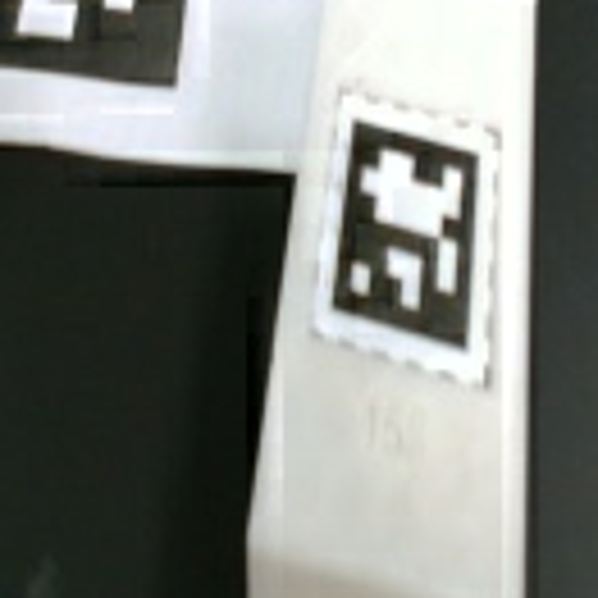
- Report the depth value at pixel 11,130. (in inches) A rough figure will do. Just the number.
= 6
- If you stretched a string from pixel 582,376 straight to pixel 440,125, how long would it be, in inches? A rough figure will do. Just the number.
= 2
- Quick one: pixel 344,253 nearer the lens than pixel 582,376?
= yes
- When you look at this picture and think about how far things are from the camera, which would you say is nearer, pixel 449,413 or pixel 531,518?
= pixel 449,413
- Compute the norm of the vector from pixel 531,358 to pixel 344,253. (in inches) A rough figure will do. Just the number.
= 2
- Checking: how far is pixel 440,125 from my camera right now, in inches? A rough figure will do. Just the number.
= 4
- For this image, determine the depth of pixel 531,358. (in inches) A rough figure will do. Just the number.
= 5
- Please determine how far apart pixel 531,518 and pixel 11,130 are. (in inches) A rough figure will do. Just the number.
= 4
